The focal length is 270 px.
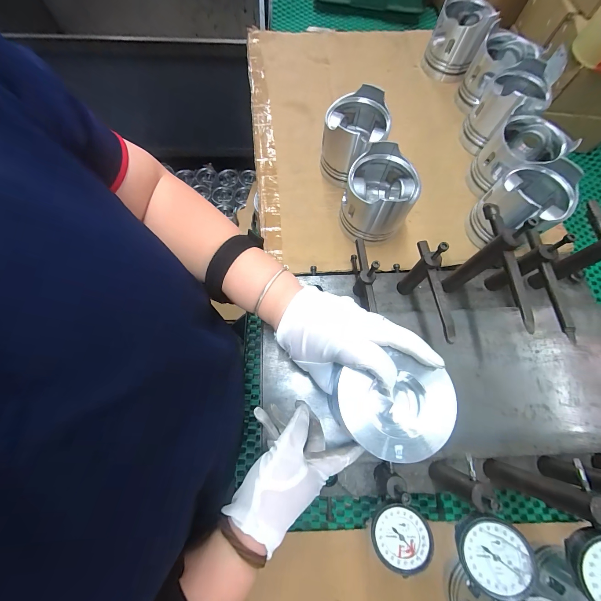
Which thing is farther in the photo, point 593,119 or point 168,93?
point 168,93

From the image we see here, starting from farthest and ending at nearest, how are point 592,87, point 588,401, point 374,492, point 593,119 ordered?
1. point 593,119
2. point 592,87
3. point 588,401
4. point 374,492

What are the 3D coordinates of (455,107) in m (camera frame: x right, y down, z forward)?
(0.341, -0.424, 0.598)

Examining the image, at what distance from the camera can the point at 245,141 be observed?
1.374m

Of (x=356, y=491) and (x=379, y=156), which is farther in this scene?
(x=379, y=156)

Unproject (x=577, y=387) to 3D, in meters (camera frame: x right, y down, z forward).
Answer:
(0.359, 0.113, 0.353)

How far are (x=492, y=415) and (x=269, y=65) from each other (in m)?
0.773

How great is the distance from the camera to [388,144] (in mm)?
399

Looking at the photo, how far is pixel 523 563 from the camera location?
0.219 metres

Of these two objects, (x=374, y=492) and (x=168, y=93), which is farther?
(x=168, y=93)

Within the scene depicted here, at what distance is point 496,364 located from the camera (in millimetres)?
361

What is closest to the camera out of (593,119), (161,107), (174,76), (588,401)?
(588,401)

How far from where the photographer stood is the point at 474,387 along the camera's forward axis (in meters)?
0.350

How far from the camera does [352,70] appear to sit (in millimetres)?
592

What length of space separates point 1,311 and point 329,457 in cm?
27.2

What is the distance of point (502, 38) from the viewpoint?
1.731ft

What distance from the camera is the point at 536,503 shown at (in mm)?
450

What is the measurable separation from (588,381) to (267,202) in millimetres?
537

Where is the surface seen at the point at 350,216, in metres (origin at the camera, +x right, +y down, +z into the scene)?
(0.078, -0.131, 0.424)

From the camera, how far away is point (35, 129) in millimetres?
145

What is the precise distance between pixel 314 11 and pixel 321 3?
36mm

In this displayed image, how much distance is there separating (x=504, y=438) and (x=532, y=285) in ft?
0.762

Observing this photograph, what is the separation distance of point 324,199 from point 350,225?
95 millimetres
